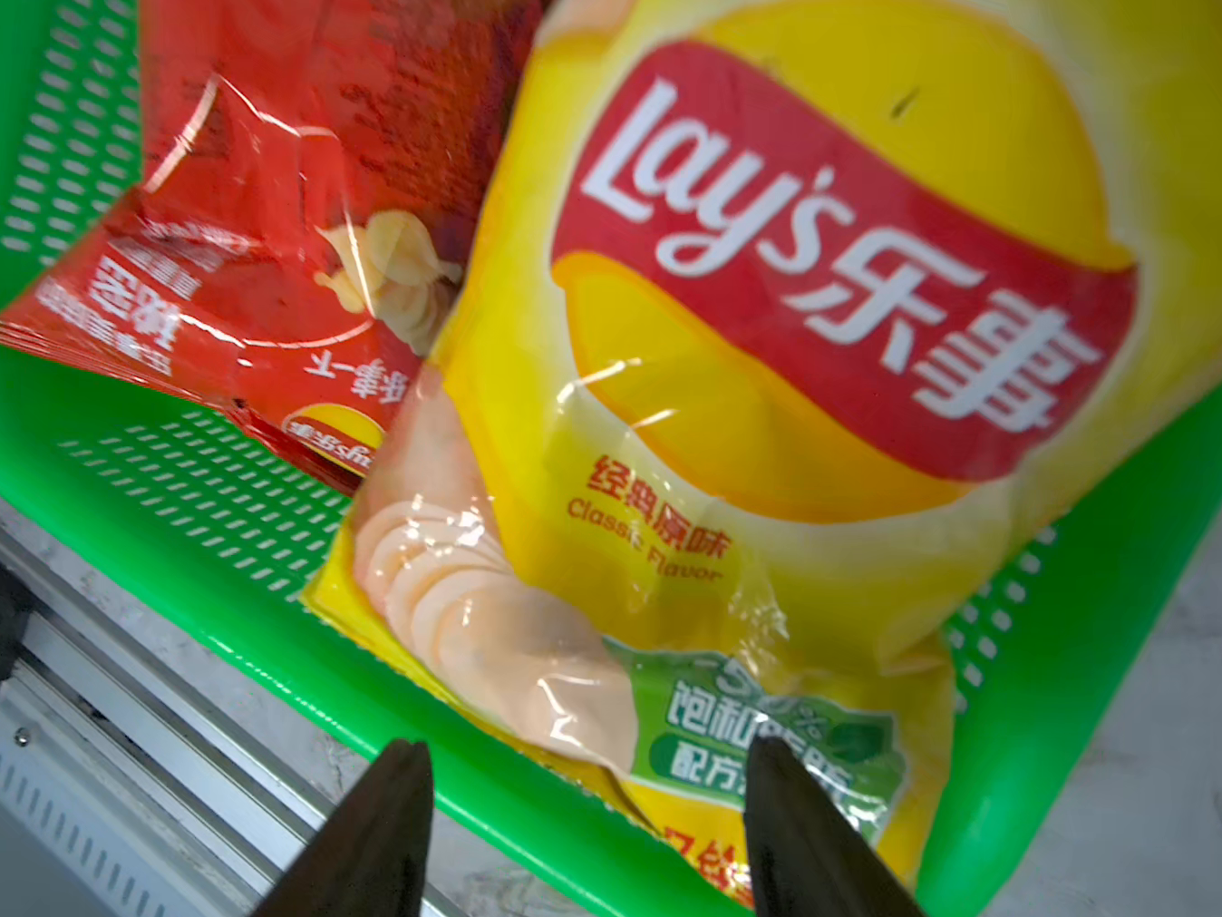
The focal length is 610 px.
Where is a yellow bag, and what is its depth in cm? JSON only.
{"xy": [906, 203], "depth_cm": 8.6}
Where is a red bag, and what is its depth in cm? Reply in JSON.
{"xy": [259, 290], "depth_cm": 20.7}
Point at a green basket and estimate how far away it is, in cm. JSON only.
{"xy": [180, 509], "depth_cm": 21.6}
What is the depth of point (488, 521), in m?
0.113
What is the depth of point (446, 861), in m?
0.283
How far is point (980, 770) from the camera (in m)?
0.138
